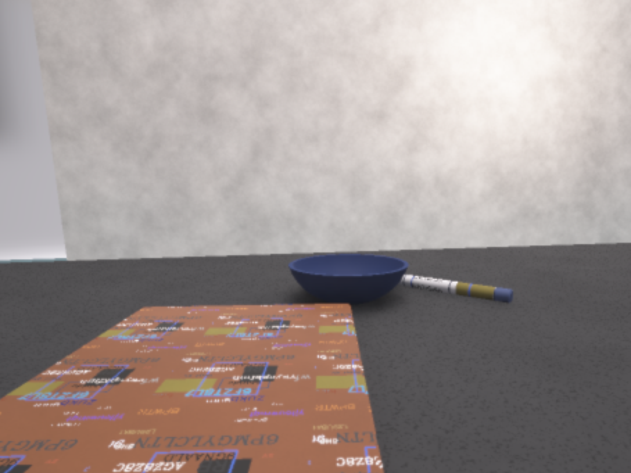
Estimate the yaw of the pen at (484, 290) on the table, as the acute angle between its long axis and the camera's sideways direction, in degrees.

42 degrees

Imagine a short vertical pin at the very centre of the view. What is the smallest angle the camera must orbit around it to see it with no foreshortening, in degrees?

7 degrees

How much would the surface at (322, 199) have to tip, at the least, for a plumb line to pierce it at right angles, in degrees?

90 degrees

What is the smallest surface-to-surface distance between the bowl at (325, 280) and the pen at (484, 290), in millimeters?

17 mm

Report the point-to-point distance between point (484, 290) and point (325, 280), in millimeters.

124 mm

